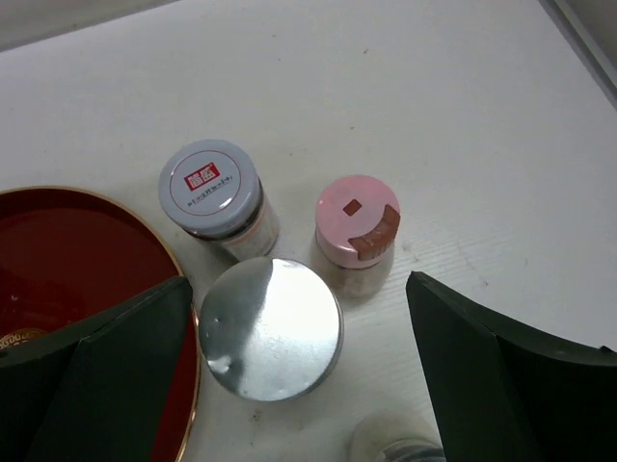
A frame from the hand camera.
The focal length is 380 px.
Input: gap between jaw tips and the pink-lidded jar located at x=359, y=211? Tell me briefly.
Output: About 7.4 cm from the pink-lidded jar located at x=359, y=211.
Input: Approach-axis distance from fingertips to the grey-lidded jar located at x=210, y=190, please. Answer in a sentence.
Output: The grey-lidded jar located at x=210, y=190 is 8.8 cm ahead.
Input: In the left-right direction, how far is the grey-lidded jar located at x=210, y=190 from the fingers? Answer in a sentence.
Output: That's 5.5 cm to the left.
